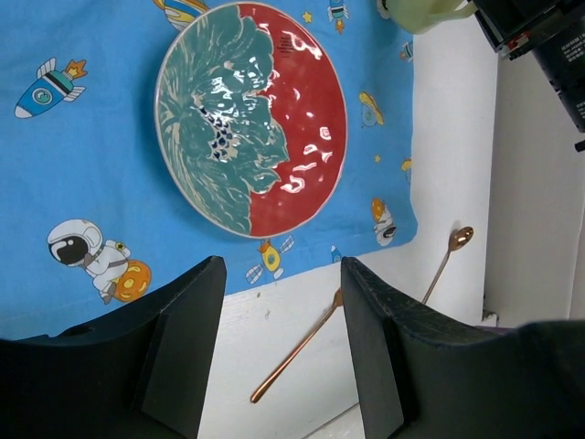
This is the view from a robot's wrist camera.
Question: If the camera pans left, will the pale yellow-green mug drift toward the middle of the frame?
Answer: no

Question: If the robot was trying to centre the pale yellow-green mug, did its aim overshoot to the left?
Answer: yes

